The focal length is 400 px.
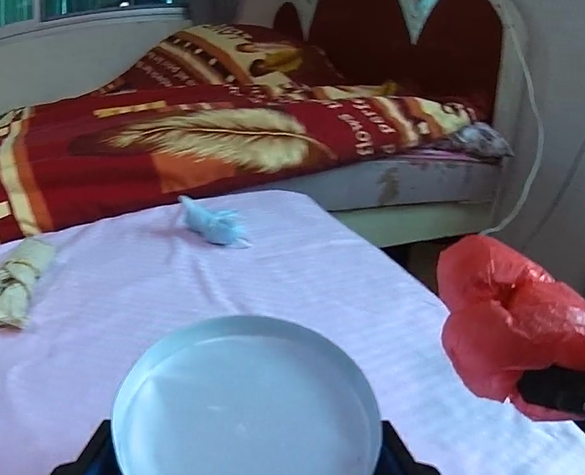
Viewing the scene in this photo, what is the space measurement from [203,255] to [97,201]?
0.201 meters

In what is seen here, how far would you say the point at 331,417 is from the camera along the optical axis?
0.091 m

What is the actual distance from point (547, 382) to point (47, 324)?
34.4cm

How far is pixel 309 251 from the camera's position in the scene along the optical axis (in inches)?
16.07

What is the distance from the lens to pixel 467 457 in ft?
0.625

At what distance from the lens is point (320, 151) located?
64.1 centimetres

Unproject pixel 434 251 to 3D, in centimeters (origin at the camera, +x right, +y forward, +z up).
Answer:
(38.9, 103.2, -2.4)

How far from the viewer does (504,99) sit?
35.52 inches

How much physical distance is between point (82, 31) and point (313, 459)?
205.6 cm

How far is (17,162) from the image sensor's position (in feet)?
1.459

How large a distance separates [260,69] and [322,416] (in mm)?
1388

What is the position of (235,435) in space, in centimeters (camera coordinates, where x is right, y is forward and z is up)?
(-1.3, 8.5, -4.7)

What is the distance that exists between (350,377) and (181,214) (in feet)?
1.354

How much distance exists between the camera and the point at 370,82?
132.3 centimetres

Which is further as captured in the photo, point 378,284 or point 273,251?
point 273,251

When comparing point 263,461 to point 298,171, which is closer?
point 263,461

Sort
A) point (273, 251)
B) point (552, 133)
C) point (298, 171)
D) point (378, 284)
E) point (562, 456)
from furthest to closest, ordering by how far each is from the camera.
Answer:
point (552, 133), point (298, 171), point (273, 251), point (378, 284), point (562, 456)

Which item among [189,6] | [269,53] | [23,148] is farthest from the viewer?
[189,6]

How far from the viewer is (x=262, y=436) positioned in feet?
0.281

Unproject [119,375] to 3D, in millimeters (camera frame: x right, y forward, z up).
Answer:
(-116, 234, -90)

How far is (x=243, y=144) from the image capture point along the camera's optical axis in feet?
1.915

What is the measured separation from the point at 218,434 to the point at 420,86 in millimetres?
1229

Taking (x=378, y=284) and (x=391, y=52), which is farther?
(x=391, y=52)
